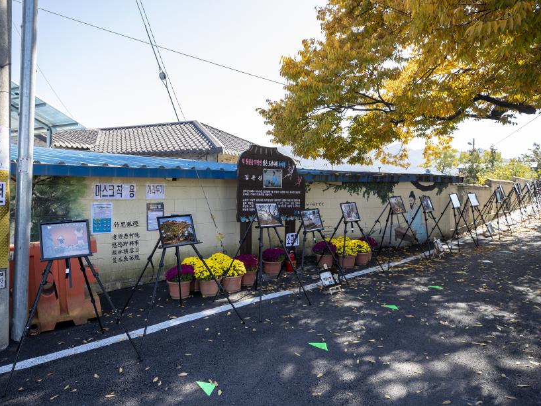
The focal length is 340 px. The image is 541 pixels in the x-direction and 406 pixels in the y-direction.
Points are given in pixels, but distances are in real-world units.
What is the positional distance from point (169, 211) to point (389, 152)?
20280 mm

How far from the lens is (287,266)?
815 centimetres

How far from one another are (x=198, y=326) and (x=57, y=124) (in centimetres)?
1179

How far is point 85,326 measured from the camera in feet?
15.5

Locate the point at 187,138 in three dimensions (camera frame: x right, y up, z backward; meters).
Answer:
(-4.03, 3.09, -16.46)

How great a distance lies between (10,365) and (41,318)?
88 cm

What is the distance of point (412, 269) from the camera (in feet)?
27.7

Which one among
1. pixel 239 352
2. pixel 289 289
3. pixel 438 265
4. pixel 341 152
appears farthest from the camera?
pixel 341 152

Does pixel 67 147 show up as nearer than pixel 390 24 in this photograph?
No

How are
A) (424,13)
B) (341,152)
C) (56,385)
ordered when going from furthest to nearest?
(341,152) > (424,13) > (56,385)

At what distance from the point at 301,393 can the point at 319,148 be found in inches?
415

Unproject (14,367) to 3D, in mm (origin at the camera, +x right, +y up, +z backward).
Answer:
(-2498, -1601, -3276)

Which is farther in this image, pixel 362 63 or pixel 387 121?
pixel 387 121

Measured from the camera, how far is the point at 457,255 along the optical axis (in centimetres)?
1001

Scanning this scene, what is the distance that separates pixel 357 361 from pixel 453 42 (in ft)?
15.7

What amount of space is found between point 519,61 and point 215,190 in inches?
270

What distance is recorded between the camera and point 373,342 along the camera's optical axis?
4.43 meters

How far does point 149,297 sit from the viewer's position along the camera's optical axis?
6.09 metres

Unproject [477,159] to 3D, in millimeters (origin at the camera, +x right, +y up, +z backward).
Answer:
(19607, 4153, -33369)

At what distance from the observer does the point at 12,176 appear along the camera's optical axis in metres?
5.38

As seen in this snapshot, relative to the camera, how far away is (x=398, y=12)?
8.02m

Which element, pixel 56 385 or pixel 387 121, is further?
pixel 387 121

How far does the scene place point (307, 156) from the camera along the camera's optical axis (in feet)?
43.4
